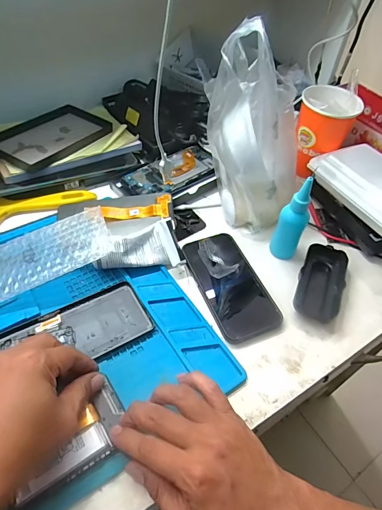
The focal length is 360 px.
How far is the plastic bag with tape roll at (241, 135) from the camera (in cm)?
46.4
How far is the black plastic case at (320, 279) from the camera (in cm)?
44.8
